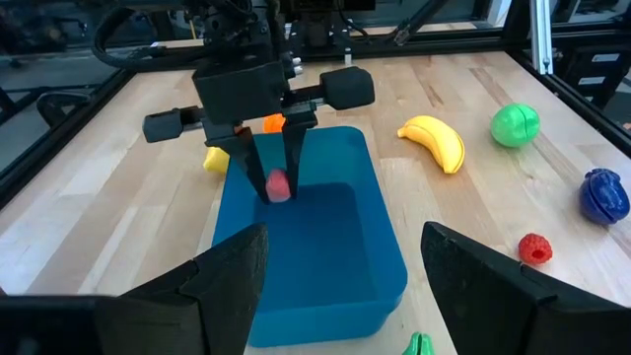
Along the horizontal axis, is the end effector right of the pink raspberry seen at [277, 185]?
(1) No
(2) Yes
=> (2) Yes
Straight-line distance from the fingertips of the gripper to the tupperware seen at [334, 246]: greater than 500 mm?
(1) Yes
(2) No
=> (2) No
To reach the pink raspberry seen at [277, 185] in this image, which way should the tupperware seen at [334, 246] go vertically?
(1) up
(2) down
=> (1) up
